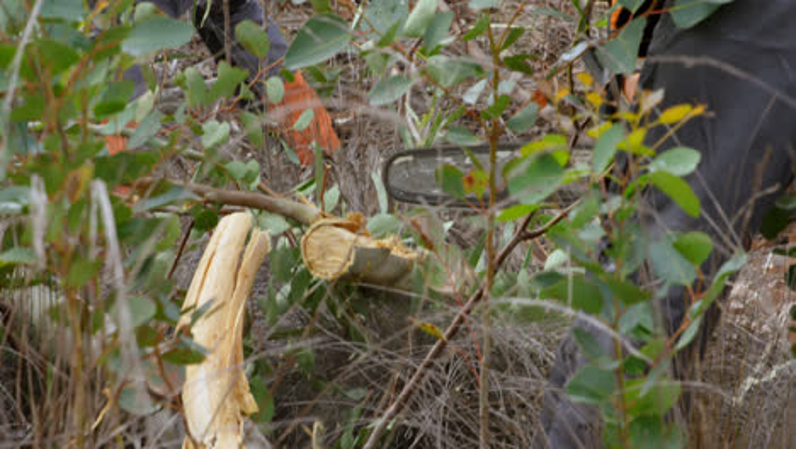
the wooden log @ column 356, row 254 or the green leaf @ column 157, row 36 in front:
the green leaf
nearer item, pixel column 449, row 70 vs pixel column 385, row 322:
pixel column 449, row 70
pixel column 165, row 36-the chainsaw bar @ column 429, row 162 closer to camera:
pixel column 165, row 36
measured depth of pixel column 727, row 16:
1.7 m
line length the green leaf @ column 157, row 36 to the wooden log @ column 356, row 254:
0.6 m
